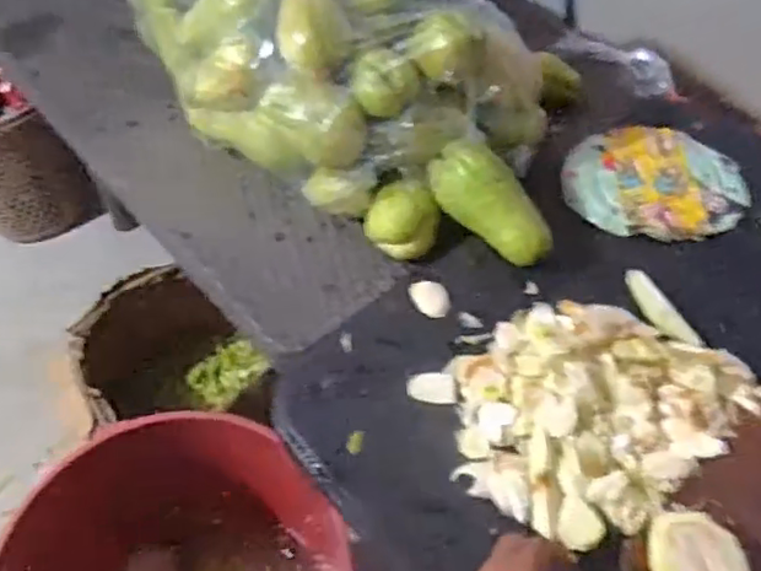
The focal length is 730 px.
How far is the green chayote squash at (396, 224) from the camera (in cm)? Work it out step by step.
Opposite edges: (401, 178), (401, 260)
Actual span ≈ 9.9 cm
Span in the image = 260 - 178 = 82 px
Distance from the camera = focal length * actual span / span in the image = 730 * 9.9 / 82 = 88.1 cm
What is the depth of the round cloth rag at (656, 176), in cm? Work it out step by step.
Opposite edges: (561, 175), (750, 192)
Actual span ≈ 24.4 cm
Span in the image = sqrt((750 - 561)^2 + (192 - 175)^2) = 190 px
Distance from the camera = focal length * actual span / span in the image = 730 * 24.4 / 190 = 93.7 cm
